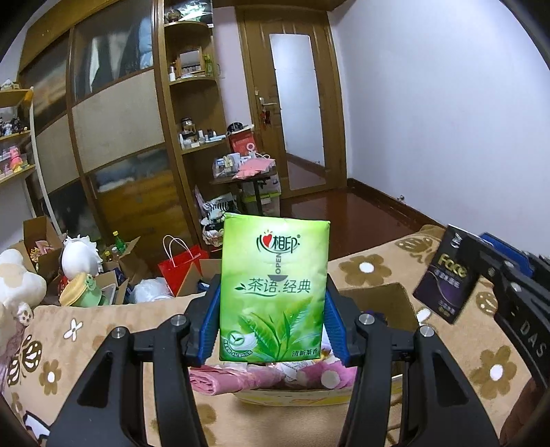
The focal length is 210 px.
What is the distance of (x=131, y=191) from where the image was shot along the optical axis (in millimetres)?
1172

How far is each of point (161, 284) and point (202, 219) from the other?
0.561 meters

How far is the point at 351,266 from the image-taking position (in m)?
0.458

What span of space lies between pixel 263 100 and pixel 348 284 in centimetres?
168.7

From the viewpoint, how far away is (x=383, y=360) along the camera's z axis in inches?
2.06

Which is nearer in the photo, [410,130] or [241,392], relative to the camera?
[241,392]

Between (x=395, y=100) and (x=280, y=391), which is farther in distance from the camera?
(x=395, y=100)

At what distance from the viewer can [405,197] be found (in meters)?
1.432

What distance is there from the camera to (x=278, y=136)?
5.789 feet

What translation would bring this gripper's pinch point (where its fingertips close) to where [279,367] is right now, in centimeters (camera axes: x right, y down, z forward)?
(0.9, 15.3, 10.5)

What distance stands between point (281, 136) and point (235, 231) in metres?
1.853

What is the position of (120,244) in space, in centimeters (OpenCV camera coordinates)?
(-84.5, 11.0, 95.8)

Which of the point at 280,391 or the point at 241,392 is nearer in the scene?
the point at 280,391

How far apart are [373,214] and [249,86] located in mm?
1502

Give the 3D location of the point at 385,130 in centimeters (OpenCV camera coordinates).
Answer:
(91.7, -76.8, 142.9)

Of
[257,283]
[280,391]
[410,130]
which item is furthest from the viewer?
[410,130]

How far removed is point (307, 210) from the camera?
6.038 ft

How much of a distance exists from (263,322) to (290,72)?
2059 millimetres

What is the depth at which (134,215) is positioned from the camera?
4.038ft

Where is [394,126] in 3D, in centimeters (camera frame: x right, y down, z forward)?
(94.0, -76.2, 131.0)

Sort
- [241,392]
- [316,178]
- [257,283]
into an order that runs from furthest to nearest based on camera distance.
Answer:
1. [316,178]
2. [241,392]
3. [257,283]

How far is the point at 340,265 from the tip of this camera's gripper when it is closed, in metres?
0.378

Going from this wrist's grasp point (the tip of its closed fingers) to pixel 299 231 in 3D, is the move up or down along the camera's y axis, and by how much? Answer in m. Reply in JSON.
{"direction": "up", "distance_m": 0.032}

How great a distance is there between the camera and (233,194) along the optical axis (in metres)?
1.527

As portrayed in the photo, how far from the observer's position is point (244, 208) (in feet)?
5.213

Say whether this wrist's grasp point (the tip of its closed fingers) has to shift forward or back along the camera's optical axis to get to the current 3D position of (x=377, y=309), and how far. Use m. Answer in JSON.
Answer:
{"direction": "forward", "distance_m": 0.160}

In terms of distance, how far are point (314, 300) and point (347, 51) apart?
7.364 ft
